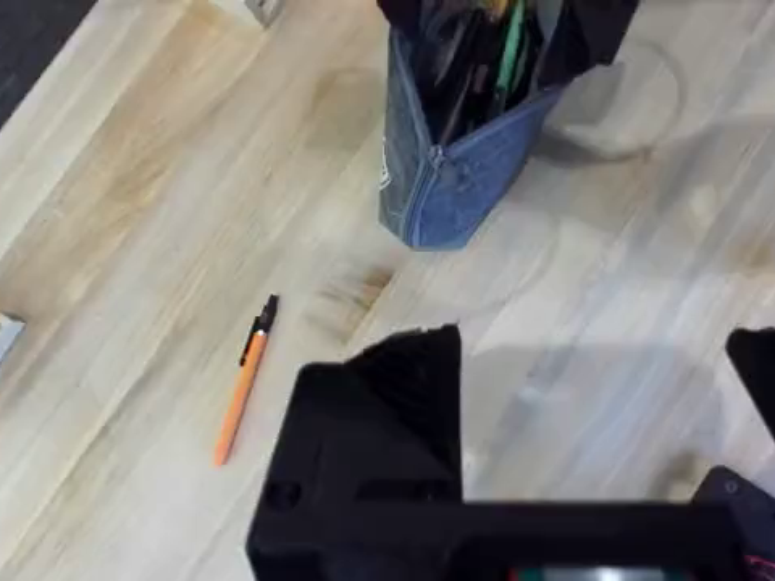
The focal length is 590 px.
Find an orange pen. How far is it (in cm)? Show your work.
Location: (263, 321)
Edges: (216, 463), (271, 296)
Apparent size = √((271 − 216)² + (463 − 296)²) = 176 px
Actual size ≈ 14.3 cm
Depth = focal length × actual size / apparent size = 590 × 14.3 / 176 = 47.9 cm
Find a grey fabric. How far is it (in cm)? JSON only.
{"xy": [446, 184], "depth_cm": 41.5}
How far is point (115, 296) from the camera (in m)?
0.517
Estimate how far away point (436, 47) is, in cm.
46.0
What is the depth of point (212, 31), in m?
0.547
